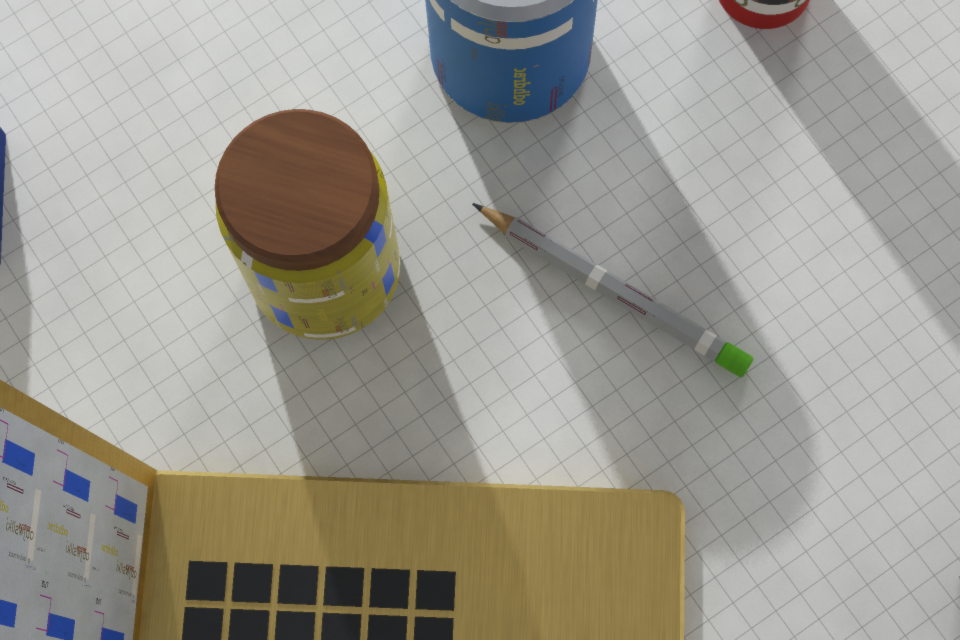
Estimate the distance from the camera to the spot at x=341, y=186. Measure in centimetres. Tell me briefly.
About 61.7 cm.

How far apart, point to point, are the pencil at x=620, y=292 and the spot at x=116, y=611? Measure in centimetres. Tell me briefly.
Best guess: 25.0 cm.

What is the true 3D distance from the spot at x=41, y=387 to the jar at x=308, y=223? Measure in centimetres. Tell me briefly.
17.2 cm

Going by depth from the camera, is the pencil at x=620, y=292 the nearer one relative to the spot at x=335, y=244?
No

quick q: the jar at x=308, y=223 under 30 cm from the cam?
No

